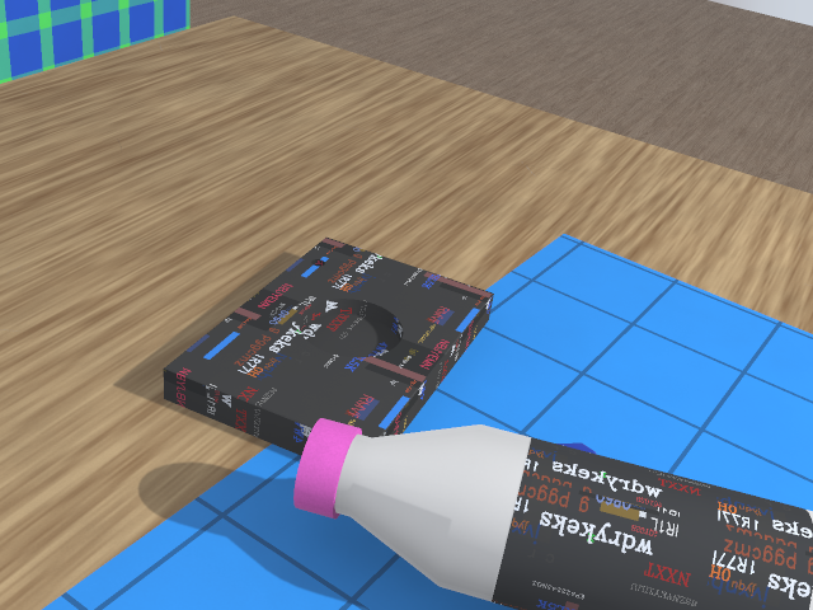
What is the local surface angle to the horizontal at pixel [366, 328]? 0°.
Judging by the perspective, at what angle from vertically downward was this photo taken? 58°.
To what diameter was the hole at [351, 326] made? 44 millimetres.
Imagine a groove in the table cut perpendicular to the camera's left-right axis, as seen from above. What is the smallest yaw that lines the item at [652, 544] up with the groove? 80°.
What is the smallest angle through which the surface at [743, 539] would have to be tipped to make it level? 21°.
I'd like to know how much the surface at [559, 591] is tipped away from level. 86°.
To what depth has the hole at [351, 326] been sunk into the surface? 8 millimetres.
